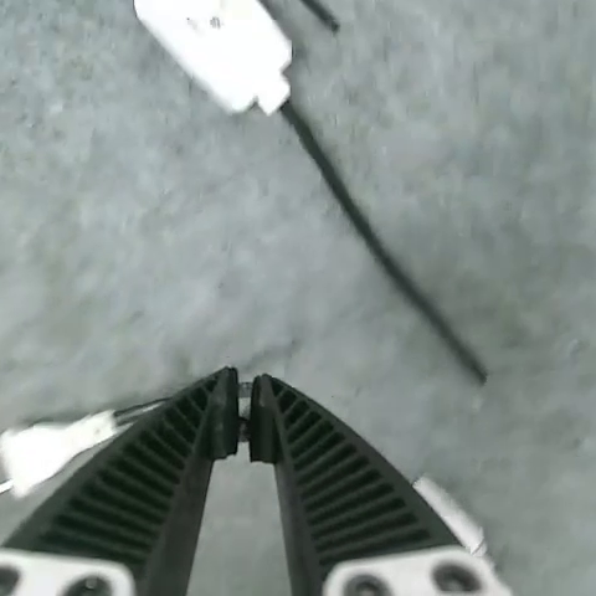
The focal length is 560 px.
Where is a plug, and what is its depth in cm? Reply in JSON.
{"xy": [35, 453], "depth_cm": 21.1}
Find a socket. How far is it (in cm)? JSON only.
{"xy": [216, 49], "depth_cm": 18.7}
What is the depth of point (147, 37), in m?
0.200
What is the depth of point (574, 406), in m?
0.247
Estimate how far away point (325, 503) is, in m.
0.091
